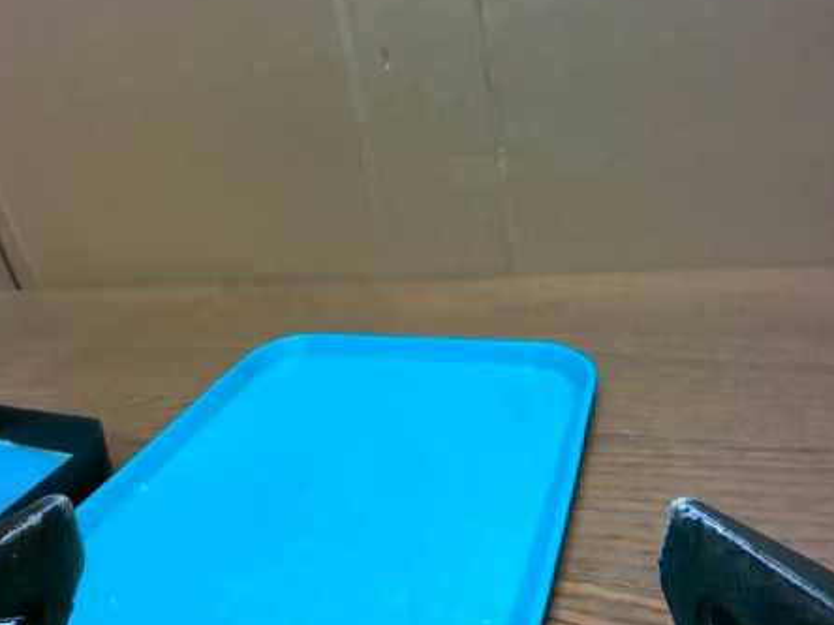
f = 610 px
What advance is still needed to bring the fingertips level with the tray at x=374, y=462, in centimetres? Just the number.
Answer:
24.8
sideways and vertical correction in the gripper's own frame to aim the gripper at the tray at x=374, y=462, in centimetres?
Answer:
0.2 right, then 18.6 down
